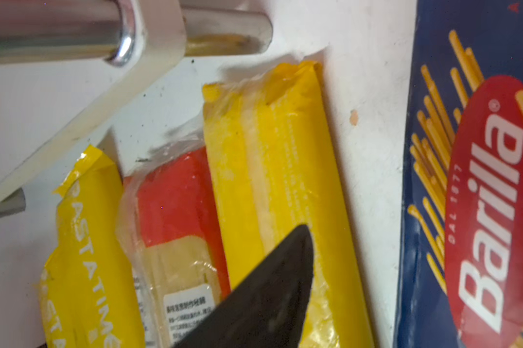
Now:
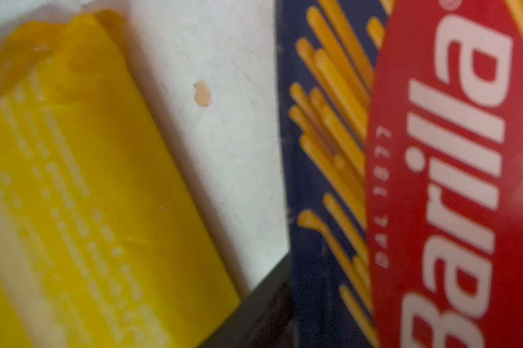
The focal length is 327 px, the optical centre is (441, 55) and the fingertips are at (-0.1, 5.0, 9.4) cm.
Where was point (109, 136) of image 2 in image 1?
[310, 133]
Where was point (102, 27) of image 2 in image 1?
[314, 72]
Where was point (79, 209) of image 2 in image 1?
[293, 169]
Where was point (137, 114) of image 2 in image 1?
[322, 123]
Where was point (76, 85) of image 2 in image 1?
[301, 102]
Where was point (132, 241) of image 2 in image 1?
[311, 193]
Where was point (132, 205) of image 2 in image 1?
[314, 173]
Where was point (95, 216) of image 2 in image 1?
[299, 175]
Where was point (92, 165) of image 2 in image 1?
[301, 147]
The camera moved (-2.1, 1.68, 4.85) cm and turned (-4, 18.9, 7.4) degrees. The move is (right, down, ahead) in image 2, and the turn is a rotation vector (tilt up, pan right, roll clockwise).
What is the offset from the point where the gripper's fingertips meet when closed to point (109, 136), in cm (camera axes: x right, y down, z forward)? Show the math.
Match in image 1: (310, 133)
Lens distortion: small
Without the rotation = (310, 133) rotated by (4, -18.9, -7.4) degrees = (177, 150)
Shift in x = 177 - 109 = 68 px
Pixels from centre = 177 - 441 = -264 px
Depth = (focal length * move right - pixels from centre * move ahead) / shift = (327 * (-2.1) - (-264) * 4.85) / 68 = (-686.7 - (-1280.4)) / 68 = 593.7 / 68 = 8.7 cm
Right of the camera: about -8.9 cm
Down from the camera: about 2.0 cm
Offset = (right, down, depth) - fingertips = (-8.9, 2.0, 8.7) - (-0.1, 5.0, 9.4) = (-8.8, -3.0, -0.7) cm
Between the fingers? no
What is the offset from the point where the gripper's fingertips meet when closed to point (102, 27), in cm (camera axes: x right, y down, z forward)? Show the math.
Match in image 1: (314, 72)
Lens distortion: small
Without the rotation = (314, 72) rotated by (4, -18.9, -7.4) degrees = (169, 78)
Shift in x = 169 - 102 = 67 px
Pixels from centre = 169 - 441 = -272 px
Depth = (focal length * move right - pixels from centre * move ahead) / shift = (327 * (-2.1) - (-272) * 4.85) / 67 = (-686.7 - (-1319.2)) / 67 = 632.5 / 67 = 9.4 cm
Right of the camera = (x - centre x) * depth / focal length = (102 - 441) * 9.4 / 327 = -9.7 cm
Down from the camera = (y - centre y) * depth / focal length = (27 - 55) * 9.4 / 327 = -0.8 cm
Offset = (right, down, depth) - fingertips = (-9.7, -0.8, 9.4) - (-0.1, 5.0, 9.4) = (-9.6, -5.8, 0.0) cm
Between the fingers? no
